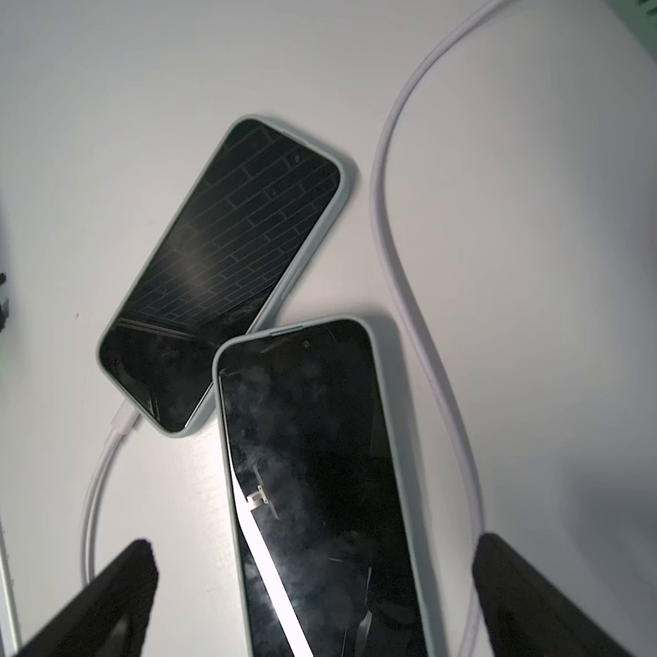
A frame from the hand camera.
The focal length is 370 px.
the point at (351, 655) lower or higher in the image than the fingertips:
Lower.
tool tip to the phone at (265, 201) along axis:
13.2 cm.
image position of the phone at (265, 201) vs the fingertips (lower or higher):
Higher.
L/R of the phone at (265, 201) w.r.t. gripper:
Left.
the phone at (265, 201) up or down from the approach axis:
Up.
